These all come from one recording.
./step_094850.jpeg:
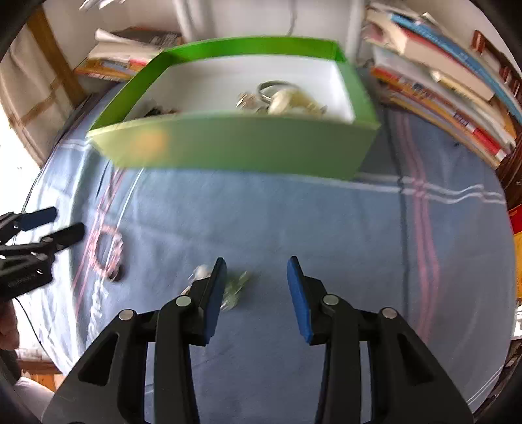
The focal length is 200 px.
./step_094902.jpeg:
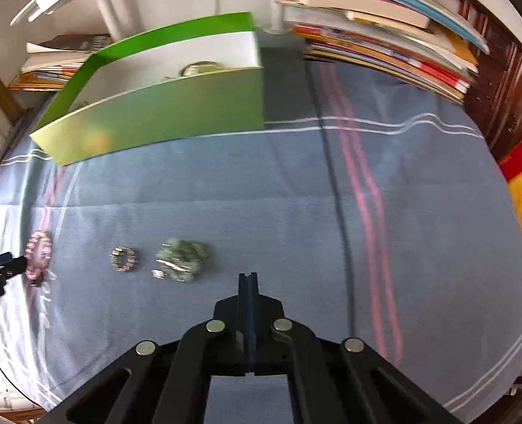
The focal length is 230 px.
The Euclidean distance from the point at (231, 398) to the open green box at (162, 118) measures 238 mm.
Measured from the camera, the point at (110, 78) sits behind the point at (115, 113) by 120 mm.
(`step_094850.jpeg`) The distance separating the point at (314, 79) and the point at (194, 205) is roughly 256 mm.
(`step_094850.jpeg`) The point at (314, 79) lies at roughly 251 mm from the camera.
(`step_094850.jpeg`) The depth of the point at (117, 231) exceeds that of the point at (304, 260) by 23 mm.
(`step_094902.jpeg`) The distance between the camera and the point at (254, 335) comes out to 73 mm.
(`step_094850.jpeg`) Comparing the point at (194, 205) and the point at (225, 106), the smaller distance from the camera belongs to the point at (194, 205).
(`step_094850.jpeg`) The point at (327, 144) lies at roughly 138 mm from the camera.
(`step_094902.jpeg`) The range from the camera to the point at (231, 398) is 117 mm.
